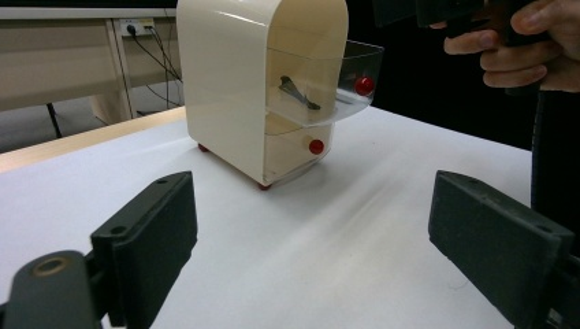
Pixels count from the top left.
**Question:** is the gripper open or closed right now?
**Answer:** the gripper is open, with its two jaws spread wide apart.

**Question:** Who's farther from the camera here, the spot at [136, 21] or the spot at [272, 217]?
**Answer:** The spot at [136, 21].

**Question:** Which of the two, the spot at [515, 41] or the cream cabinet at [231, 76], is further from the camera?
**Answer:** The cream cabinet at [231, 76].

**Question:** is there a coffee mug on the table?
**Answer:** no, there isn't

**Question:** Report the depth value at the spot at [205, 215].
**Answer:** Approx. 31.2cm.

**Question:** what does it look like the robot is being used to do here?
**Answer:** opening or closing a small drawer

